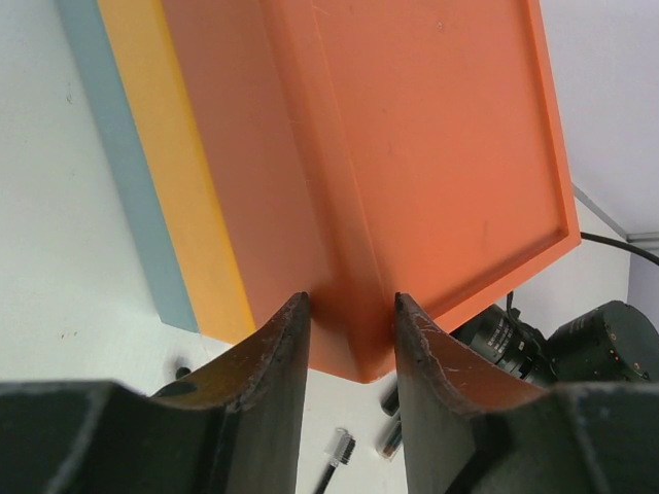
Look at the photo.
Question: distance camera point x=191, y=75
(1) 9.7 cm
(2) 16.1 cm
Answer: (2)

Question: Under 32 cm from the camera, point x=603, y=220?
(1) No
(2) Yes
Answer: (1)

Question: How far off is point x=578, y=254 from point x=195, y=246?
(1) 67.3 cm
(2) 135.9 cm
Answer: (1)

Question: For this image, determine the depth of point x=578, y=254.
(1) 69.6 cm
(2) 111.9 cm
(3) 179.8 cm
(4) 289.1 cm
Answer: (1)

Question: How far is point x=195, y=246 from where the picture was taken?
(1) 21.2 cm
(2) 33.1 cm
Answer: (1)

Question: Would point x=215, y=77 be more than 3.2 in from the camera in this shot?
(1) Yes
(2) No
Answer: (1)

